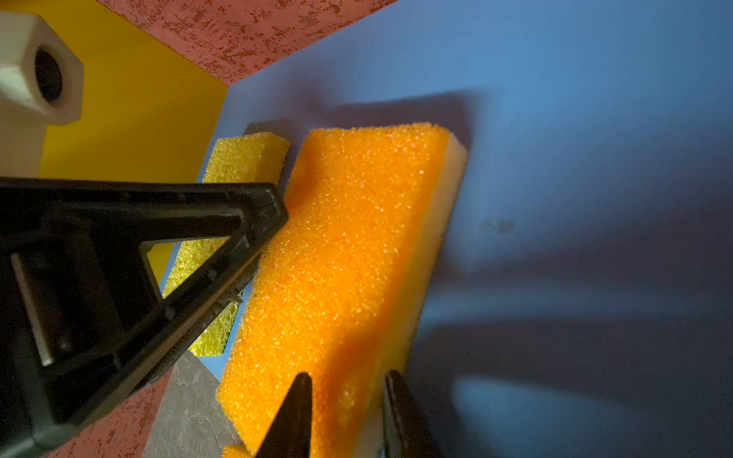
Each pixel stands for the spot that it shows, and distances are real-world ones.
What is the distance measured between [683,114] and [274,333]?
0.132m

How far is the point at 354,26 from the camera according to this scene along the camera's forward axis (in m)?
0.182

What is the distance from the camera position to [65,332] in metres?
0.080

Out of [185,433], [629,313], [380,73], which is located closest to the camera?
[629,313]

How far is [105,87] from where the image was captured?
0.739 feet

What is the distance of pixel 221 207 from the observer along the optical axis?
0.107 m

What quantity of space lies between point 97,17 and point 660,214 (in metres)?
0.335

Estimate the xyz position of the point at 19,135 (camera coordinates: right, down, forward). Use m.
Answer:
(-0.136, -0.034, 0.113)

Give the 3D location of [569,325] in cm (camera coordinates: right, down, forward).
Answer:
(4.9, 2.2, 8.4)

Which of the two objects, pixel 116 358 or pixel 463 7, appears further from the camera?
pixel 463 7

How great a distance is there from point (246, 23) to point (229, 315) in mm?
304

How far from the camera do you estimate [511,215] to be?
3.92 inches

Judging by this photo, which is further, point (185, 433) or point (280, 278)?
point (185, 433)

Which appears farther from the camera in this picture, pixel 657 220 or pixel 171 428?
pixel 171 428

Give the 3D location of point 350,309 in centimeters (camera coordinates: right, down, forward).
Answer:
(-0.5, 2.3, 10.1)

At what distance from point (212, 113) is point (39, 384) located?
0.265 metres

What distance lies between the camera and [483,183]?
0.353ft

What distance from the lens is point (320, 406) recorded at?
3.82 inches

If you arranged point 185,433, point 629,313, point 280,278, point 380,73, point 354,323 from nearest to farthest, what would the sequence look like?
point 629,313, point 354,323, point 280,278, point 380,73, point 185,433

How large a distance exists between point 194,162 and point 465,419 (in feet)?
0.928

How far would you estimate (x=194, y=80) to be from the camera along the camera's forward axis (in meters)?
0.272

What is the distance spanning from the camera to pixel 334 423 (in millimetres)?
93

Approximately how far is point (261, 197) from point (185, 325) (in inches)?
1.78
